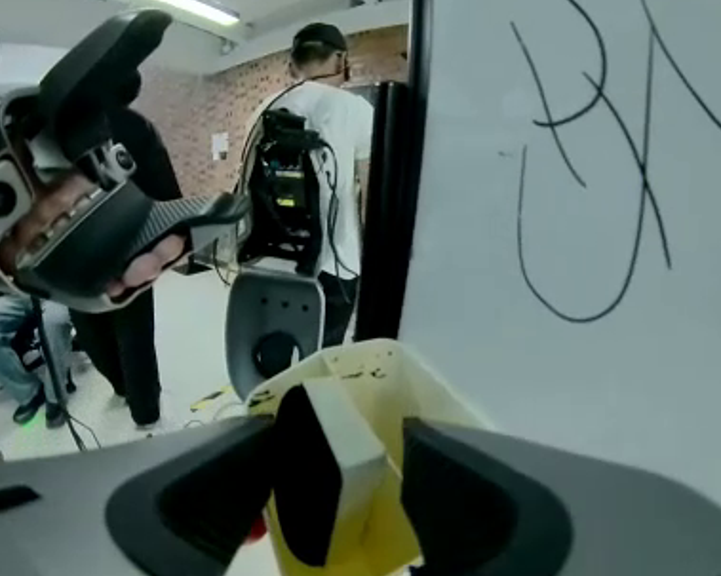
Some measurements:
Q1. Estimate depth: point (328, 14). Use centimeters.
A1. 206.4 centimeters

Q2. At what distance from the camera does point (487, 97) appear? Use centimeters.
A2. 11.0 centimeters

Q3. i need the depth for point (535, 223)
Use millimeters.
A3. 103 millimeters

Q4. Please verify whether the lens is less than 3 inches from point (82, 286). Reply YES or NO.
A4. NO

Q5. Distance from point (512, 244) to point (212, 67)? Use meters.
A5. 4.342 meters

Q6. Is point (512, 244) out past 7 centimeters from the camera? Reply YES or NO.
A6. YES

